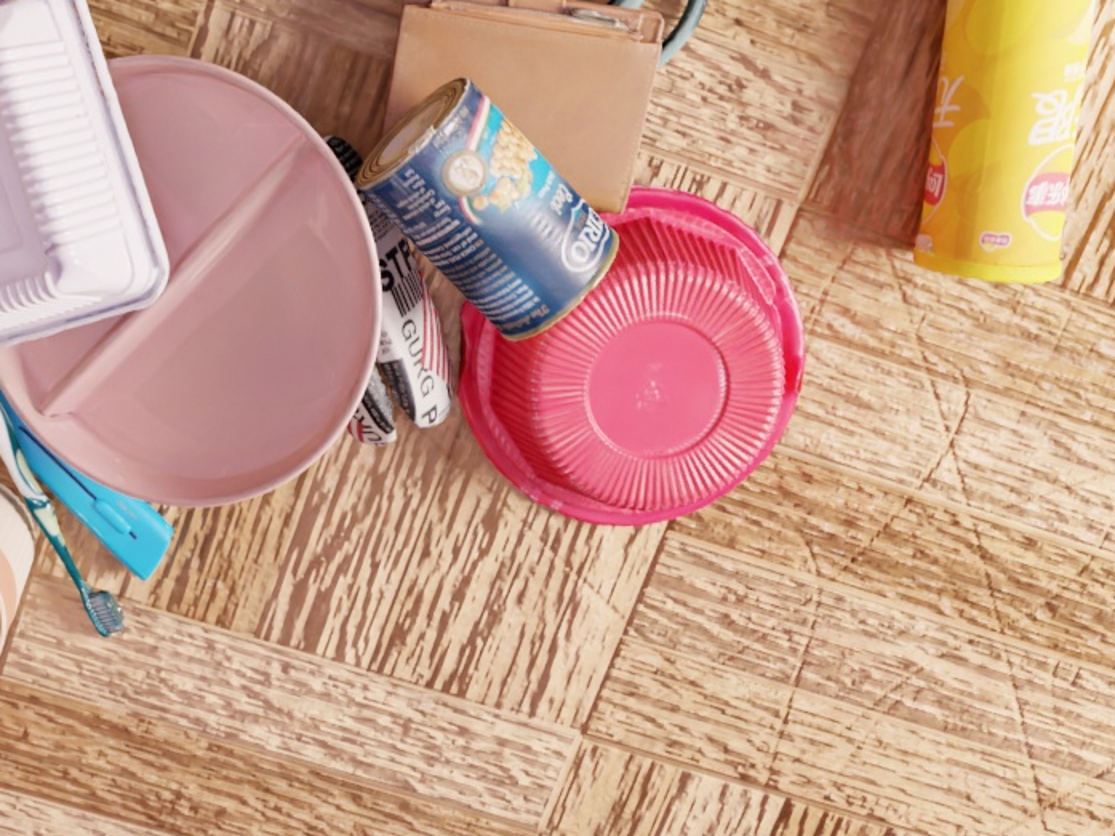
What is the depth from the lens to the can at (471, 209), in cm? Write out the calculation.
Opposite edges: (399, 121), (580, 301)
True size across the view ≈ 12.3 cm
Size in the image = √((580 - 399)² + (301 - 121)²) = 255 px
Focal length ≈ 1470 px
Distance from the camera = focal length · true size / size in the image = 1470 · 12.3 / 255 = 70.9 cm
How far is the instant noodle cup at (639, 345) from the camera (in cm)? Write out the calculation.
Opposite edges: (461, 355), (804, 355)
True size across the view ≈ 18.1 cm
Size in the image = 804 - 461 = 343 px
Distance from the camera = focal length · true size / size in the image = 1470 · 18.1 / 343 = 77.6 cm
